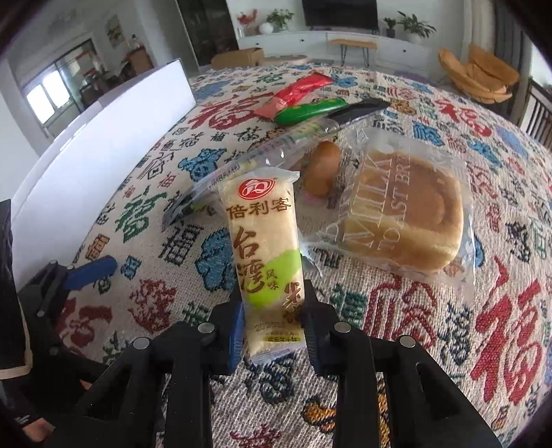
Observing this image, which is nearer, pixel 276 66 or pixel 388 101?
pixel 388 101

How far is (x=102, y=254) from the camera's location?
17.7cm

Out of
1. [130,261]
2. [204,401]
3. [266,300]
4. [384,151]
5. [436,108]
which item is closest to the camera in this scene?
[204,401]

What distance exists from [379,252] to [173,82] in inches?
15.27

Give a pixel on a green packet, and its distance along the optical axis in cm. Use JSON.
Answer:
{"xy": [309, 112], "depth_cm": 23.2}

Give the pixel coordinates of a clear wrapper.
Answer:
(404, 211)

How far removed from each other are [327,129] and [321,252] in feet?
0.310

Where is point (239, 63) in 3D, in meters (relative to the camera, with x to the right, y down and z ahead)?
(-0.432, -1.966, 2.116)

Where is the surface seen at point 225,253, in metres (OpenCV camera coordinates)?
(-0.037, 0.021, 0.156)

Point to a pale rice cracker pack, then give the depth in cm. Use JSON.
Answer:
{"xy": [265, 258], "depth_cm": 9.6}

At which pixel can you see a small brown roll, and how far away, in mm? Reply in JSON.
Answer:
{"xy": [321, 169], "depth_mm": 169}

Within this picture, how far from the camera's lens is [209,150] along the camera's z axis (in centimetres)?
23.8

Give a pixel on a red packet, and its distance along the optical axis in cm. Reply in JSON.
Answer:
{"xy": [298, 92], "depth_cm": 26.1}

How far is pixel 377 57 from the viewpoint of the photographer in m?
1.680

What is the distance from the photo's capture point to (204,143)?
0.818 feet

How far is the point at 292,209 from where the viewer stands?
0.098 metres

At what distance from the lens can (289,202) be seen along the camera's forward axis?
9.7 cm

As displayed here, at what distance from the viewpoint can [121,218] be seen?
0.201 metres

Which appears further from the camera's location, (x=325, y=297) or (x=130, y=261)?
(x=130, y=261)

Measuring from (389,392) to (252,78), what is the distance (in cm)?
50.6

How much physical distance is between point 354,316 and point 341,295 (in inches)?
0.61

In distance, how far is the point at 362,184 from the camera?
11.0 centimetres
